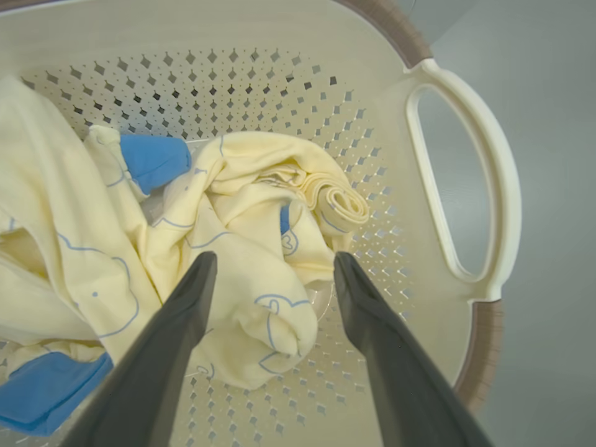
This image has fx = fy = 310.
The 3D distance between the point at (114, 159) and the point at (468, 307) comes to 8.5 in.
Looking through the camera, the point at (439, 230) is about 6.0 in away.
In camera coordinates, the point at (437, 262) has a depth of 6.2 in.
The vector from the point at (437, 262) to the point at (326, 403) has a length of 3.9 in.
The estimated distance from the point at (516, 351) to the point at (439, 230) is 10.5 in.
The picture puts the point at (114, 159) at a depth of 7.4 in.
In this photo, of the point at (468, 307) and the point at (326, 403), the more distant one is the point at (326, 403).
